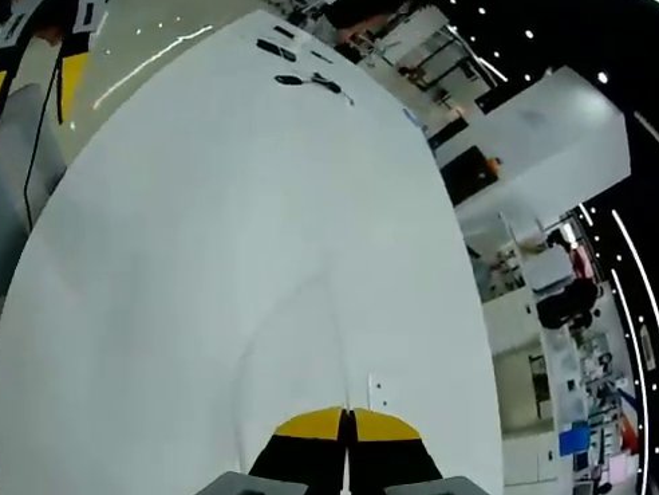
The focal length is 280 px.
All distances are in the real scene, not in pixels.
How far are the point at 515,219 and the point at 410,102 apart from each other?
3.410 meters

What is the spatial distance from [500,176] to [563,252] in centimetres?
98.5

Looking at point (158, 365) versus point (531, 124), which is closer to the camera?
point (158, 365)

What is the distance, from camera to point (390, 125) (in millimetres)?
1188

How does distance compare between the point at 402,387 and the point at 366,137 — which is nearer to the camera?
the point at 402,387

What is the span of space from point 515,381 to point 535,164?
2785 mm

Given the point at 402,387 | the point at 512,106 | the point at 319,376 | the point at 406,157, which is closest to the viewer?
the point at 319,376

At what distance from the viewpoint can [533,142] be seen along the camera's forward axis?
7.097 feet

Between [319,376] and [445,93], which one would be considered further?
[445,93]

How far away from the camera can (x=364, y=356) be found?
0.471m

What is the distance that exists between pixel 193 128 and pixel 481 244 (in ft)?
10.241

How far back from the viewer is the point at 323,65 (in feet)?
3.537

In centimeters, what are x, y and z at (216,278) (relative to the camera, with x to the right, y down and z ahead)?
(-15.7, 4.0, 36.8)

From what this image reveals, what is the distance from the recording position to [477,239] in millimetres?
2822

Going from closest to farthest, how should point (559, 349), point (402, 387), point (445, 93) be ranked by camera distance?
1. point (402, 387)
2. point (559, 349)
3. point (445, 93)

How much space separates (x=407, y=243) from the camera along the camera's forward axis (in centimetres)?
75.3

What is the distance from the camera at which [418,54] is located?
4898 millimetres

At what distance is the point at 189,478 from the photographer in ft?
0.693

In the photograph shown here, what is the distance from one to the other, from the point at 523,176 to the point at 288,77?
96.41 inches

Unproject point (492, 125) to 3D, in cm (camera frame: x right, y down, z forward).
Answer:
(180.5, -143.3, 261.3)

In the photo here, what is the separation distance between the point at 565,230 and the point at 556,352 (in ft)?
14.080

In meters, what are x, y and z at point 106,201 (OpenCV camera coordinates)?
(-0.311, -0.071, 0.301)

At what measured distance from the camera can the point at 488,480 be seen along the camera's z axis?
0.509m
